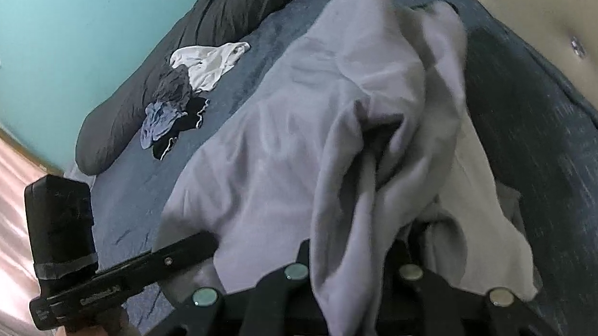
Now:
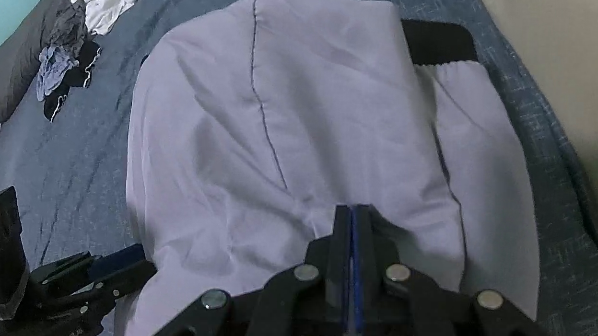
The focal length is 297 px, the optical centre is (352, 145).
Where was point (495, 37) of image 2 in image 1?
[491, 20]
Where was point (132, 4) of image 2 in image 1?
[231, 66]
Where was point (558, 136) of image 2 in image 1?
[540, 60]
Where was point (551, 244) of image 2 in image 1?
[547, 118]
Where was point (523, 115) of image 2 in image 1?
[512, 55]
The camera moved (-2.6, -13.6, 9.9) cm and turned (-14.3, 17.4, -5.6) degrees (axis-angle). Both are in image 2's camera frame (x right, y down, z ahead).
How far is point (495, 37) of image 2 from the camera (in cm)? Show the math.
In image 1: (491, 20)
Lens distortion: too large to triangulate
Depth ≈ 22.3 cm
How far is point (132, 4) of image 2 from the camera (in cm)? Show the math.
In image 1: (231, 66)
Lens distortion: too large to triangulate
Depth ≈ 52.3 cm
